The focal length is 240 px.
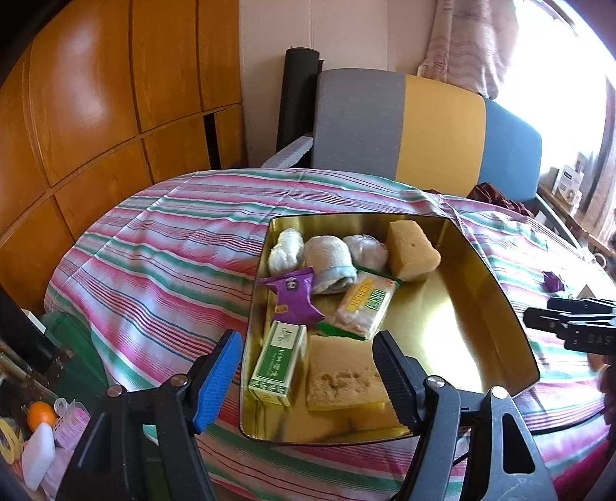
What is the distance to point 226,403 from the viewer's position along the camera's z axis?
183mm

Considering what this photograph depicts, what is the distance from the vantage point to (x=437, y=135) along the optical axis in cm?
74.6

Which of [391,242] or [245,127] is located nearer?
[391,242]

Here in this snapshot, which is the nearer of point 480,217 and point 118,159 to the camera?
point 480,217

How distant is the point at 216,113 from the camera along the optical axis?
2.943ft

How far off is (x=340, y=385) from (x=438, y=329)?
147mm

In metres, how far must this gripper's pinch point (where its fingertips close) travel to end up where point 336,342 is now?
0.067

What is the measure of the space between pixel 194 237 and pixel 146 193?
361 mm

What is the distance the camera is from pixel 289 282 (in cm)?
24.9

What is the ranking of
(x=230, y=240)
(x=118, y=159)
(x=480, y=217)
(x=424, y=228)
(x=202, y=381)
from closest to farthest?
(x=202, y=381)
(x=424, y=228)
(x=230, y=240)
(x=480, y=217)
(x=118, y=159)

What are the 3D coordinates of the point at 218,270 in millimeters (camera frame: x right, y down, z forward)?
(-122, 2, 313)

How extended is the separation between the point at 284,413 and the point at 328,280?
14.5 cm

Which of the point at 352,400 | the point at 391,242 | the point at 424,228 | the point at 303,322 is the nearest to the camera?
the point at 352,400

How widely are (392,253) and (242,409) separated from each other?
0.781 ft

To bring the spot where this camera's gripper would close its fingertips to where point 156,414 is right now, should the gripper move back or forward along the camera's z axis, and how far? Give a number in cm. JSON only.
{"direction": "back", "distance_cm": 7.7}

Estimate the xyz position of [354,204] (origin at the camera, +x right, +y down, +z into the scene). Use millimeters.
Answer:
(92, -124, 435)

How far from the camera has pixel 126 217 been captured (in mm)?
450

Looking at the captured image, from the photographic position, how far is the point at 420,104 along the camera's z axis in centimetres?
70.6

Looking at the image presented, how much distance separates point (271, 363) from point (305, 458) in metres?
0.089

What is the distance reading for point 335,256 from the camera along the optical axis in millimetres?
268

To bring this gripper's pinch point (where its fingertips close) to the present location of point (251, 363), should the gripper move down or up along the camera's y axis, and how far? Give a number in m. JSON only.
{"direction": "down", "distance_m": 0.043}

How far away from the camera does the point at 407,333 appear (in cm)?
23.6

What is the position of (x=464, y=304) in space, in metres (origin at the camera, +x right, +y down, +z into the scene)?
(0.207, 0.046, 0.257)

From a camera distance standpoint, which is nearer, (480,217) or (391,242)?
(391,242)

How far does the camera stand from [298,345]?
194 millimetres

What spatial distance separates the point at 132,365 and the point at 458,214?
60.5 centimetres

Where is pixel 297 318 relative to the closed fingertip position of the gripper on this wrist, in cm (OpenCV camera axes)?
(-0.8, 1.5, 10.3)
